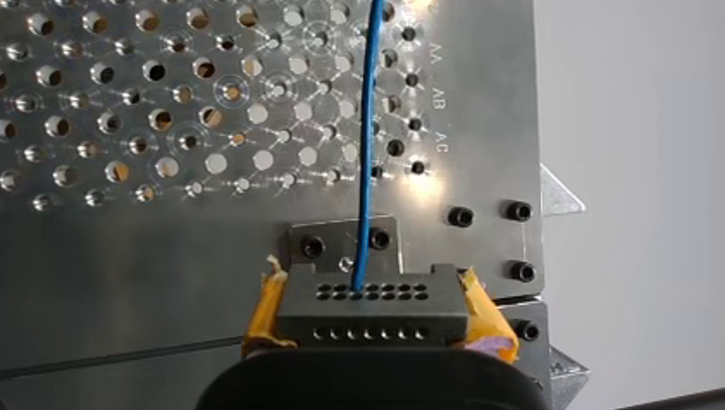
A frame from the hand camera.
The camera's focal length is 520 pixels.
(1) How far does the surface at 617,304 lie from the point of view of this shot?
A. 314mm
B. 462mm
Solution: A
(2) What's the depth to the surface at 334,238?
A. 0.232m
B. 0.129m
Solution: A
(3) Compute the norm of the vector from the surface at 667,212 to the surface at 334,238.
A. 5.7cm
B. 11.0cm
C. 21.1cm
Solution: C
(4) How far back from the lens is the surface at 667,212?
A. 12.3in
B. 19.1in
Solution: A
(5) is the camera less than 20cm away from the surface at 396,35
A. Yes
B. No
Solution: B
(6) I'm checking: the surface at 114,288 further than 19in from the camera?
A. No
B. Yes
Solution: A
